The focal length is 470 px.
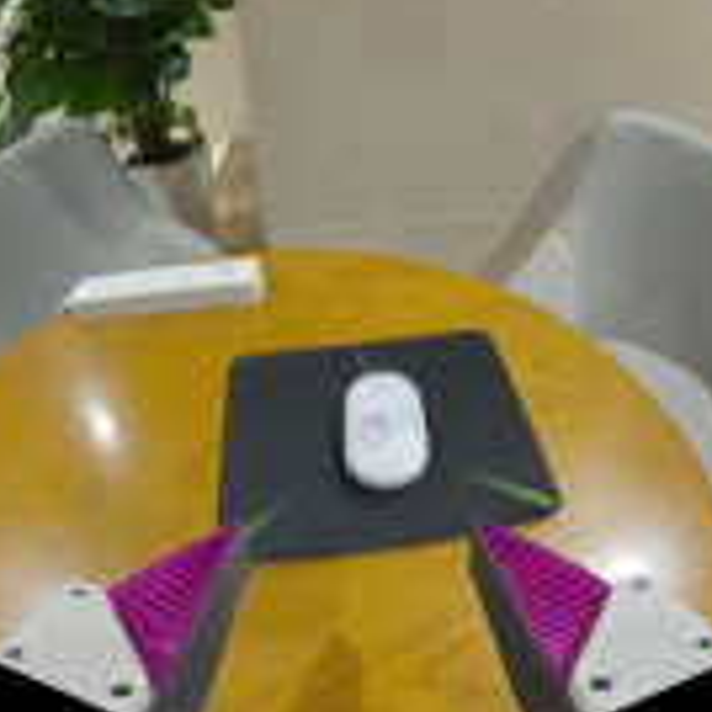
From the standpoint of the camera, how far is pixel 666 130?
691 mm

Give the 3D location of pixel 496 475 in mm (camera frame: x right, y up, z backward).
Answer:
(104, -89, -327)

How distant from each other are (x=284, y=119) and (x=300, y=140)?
5.5cm

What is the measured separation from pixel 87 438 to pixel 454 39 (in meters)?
0.852

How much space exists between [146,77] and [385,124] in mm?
737

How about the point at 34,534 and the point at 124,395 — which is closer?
the point at 34,534

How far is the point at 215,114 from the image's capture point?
10.601 feet

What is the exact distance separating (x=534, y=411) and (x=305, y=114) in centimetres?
69.5

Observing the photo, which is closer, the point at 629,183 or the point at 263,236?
the point at 629,183

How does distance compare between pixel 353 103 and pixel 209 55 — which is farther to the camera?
pixel 209 55

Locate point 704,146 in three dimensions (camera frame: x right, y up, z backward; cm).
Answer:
(70.1, 42.4, -66.1)

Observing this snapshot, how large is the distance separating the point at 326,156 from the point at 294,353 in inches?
22.70

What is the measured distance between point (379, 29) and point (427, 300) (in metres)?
0.564

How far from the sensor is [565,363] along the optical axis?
1.329 ft

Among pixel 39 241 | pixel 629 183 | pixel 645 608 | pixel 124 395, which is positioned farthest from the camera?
pixel 39 241

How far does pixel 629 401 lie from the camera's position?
1.214ft

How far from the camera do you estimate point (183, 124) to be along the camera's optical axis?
151.2 centimetres

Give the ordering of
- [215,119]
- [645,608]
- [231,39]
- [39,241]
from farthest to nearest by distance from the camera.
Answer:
[215,119]
[231,39]
[39,241]
[645,608]

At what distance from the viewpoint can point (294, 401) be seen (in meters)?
0.389

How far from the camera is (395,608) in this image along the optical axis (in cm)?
26.4

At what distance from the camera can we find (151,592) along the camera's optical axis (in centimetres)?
10.5

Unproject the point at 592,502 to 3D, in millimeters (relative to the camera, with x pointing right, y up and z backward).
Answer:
(177, -110, -305)

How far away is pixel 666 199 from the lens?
738 mm
